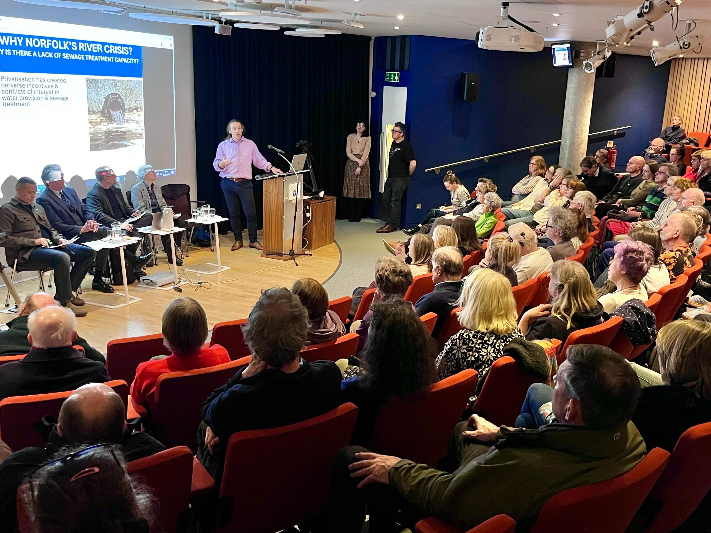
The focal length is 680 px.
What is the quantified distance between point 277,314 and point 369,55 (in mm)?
9510

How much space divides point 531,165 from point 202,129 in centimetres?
464

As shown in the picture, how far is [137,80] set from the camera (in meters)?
8.69

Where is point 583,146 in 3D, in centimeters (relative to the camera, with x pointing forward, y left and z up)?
(1153, -391, 205)

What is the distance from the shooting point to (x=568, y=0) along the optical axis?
232 inches

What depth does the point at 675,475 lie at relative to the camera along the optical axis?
218cm

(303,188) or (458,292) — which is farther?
(303,188)

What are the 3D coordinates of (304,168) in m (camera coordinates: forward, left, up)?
(8.77, 0.65, 1.25)

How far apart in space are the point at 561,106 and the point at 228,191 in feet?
22.4

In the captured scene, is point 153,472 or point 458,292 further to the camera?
point 458,292

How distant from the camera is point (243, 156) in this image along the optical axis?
363 inches

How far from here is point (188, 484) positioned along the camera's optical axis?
2.14 m

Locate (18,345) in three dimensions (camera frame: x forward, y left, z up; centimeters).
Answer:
(358, 172, -40)

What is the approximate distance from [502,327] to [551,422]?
2.49 ft

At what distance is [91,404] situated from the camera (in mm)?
2110

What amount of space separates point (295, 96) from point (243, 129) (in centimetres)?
151

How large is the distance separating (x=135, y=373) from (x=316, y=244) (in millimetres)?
5779

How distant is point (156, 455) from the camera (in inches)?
80.1

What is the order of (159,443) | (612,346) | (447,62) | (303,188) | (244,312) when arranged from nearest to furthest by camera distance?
(159,443) → (612,346) → (244,312) → (303,188) → (447,62)

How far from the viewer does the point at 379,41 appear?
11.0 metres

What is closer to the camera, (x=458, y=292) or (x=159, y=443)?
(x=159, y=443)

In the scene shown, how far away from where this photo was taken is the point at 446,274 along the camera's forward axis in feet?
13.9

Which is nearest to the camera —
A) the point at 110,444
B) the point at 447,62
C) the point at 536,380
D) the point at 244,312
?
the point at 110,444
